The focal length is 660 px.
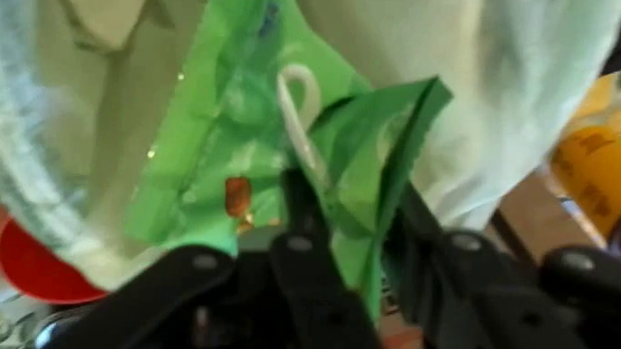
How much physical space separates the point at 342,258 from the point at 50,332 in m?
0.470

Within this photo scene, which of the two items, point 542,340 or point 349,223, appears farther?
point 349,223

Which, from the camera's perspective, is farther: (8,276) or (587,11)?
(8,276)

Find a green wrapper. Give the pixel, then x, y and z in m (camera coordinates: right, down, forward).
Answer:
(234, 102), at (-0.020, -0.019, 0.176)

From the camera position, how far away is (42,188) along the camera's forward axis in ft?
0.800

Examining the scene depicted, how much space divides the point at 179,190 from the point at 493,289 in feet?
0.311

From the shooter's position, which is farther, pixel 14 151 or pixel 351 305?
pixel 14 151

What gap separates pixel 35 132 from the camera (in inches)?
9.21

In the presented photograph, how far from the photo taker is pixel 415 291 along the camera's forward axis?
146 millimetres

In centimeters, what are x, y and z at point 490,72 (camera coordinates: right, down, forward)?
(6.6, -3.8, 25.3)

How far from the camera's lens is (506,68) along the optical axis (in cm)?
25.1

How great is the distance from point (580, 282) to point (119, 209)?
20.3cm

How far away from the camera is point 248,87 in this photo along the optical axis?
0.576 feet

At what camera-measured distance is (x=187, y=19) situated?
361 mm

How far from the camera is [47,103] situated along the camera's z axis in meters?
0.239

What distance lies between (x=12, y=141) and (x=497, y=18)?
6.98 inches

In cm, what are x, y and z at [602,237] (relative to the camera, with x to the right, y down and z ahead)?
(26.1, 5.6, 64.5)

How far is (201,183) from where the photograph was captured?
0.179 metres
